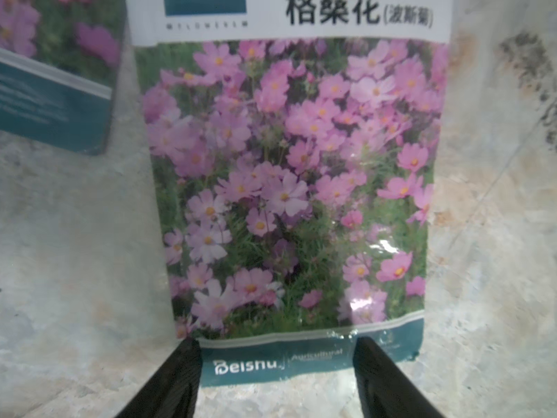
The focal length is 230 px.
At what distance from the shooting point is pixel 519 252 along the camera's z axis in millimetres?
116

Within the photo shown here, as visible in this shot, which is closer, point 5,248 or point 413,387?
point 413,387

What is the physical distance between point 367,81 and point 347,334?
10.0 cm

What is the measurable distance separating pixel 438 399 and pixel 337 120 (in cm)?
15.3

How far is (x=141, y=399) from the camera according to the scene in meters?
0.06

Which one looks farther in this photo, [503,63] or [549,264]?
[549,264]

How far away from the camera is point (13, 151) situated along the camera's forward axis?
0.09 meters

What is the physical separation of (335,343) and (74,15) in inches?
5.99

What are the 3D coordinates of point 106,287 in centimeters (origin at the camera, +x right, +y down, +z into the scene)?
(-7.5, 3.2, 10.0)

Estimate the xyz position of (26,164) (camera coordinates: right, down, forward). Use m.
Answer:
(-0.096, -0.016, 0.088)

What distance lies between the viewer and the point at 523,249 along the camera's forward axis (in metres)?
0.12

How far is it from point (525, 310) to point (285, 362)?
0.13 m

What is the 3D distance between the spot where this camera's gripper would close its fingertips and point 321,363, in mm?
31

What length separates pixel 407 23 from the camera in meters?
0.09

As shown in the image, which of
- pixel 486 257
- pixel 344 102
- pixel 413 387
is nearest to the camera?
pixel 413 387

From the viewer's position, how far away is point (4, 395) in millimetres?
104

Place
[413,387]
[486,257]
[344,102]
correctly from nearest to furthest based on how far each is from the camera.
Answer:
[413,387] < [344,102] < [486,257]

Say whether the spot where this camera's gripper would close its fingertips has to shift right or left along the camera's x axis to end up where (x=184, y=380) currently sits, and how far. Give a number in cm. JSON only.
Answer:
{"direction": "left", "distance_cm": 3.1}

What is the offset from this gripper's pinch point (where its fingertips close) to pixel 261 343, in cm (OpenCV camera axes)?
(-0.7, 0.5, 1.0)

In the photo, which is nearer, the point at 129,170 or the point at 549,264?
the point at 129,170

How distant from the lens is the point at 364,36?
3.27 inches

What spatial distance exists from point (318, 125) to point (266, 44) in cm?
3.1

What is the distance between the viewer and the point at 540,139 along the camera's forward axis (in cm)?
10.5

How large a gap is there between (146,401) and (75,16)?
11.2 centimetres

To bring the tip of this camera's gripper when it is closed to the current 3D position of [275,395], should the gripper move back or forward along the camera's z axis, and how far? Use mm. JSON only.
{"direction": "forward", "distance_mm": 24}

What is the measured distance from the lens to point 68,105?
0.08 metres

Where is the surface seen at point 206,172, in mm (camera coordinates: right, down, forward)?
(-28, -13, 90)
